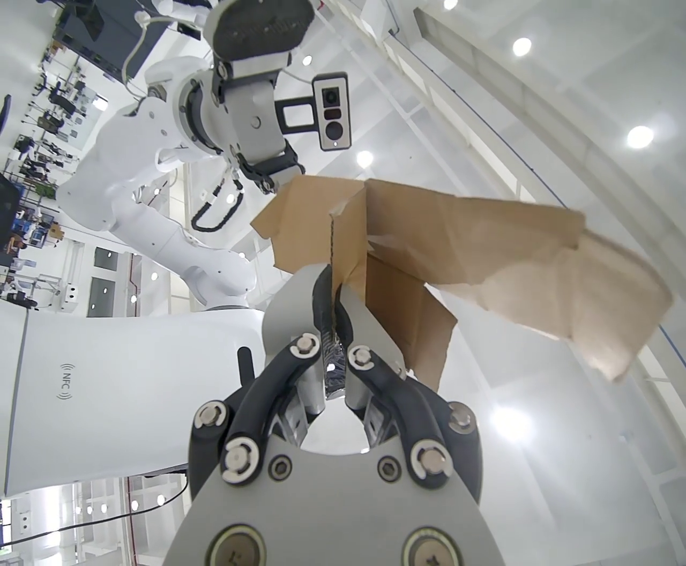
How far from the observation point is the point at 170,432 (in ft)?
1.06

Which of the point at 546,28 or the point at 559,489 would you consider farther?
the point at 559,489

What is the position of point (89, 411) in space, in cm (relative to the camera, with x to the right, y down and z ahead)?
(-27.4, 13.7, 26.7)

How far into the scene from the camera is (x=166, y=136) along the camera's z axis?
0.27 meters

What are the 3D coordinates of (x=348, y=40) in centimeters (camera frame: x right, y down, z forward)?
(34.8, -623.2, 608.0)

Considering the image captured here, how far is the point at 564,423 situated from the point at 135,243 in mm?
5714

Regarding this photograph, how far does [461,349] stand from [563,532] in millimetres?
3345

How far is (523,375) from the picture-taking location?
4188mm

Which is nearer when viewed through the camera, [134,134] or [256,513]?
[256,513]

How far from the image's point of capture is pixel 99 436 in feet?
0.89

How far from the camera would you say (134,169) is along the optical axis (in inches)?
13.21

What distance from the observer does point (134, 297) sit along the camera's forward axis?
6.84 meters

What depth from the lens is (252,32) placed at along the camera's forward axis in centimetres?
13.1

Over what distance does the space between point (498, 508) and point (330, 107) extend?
6.13 metres

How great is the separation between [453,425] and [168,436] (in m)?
0.38

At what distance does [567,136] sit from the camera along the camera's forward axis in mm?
3717

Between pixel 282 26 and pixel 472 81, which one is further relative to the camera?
pixel 472 81
